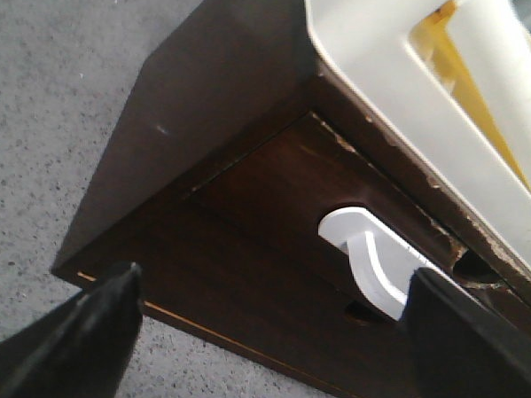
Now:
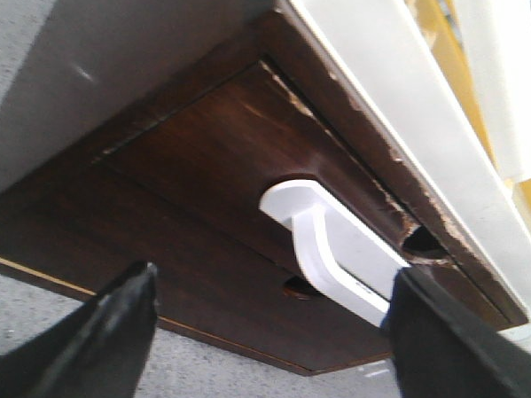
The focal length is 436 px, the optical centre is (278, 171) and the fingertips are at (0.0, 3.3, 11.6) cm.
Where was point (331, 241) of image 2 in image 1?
[383, 262]
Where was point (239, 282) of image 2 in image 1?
[304, 306]
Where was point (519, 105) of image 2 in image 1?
out of view
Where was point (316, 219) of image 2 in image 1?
[368, 241]
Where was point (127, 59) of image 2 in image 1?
[203, 118]
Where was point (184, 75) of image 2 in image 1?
[253, 126]
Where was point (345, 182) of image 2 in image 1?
[391, 208]
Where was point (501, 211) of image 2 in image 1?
out of view
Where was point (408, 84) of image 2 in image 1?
[435, 122]
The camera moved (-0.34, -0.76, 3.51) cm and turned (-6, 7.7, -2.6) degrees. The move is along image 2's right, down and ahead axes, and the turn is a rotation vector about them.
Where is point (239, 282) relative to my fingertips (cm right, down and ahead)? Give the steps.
Match in image 1: (304, 306)
Lens distortion: small
Without the rotation = (304, 306) rotated by (6, -7.7, 2.6) degrees = (240, 257)
Disparity in y = 257 - 282 = -25 px
Pixels from centre = 257 - 171 = 86 px
Depth = (focal length × move down - pixels from centre × move ahead) / disparity = (436 × (-0.76) - 86 × 3.51) / (-25) = (-331.36 - 301.86) / (-25) = -633.22 / (-25) = 25.3 cm
Right of the camera = (x - centre x) × depth / focal length = (239 - 278) × 25.3 / 436 = -2.3 cm
Down from the camera = (y - centre y) × depth / focal length = (282 - 171) × 25.3 / 436 = 6.4 cm
Offset = (right, down, depth) - fingertips = (-2.3, 6.4, 25.3) - (0.0, 3.3, 11.6) = (-2.3, 3.1, 13.7) cm
If I closed now, would that point be between the fingertips? no
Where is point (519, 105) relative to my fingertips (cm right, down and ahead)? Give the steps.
Match in image 1: out of view, so can't triangulate
Depth by eye ≈ 17.3 cm
Right of the camera = (x - centre x) × depth / focal length = (519 - 278) × 17.3 / 436 = 9.6 cm
Down from the camera = (y - centre y) × depth / focal length = (105 - 171) × 17.3 / 436 = -2.6 cm
Offset = (right, down, depth) - fingertips = (9.6, -2.6, 17.3) - (0.0, 3.3, 11.6) = (9.6, -5.9, 5.7) cm
If I closed now, would that point be between the fingertips? no
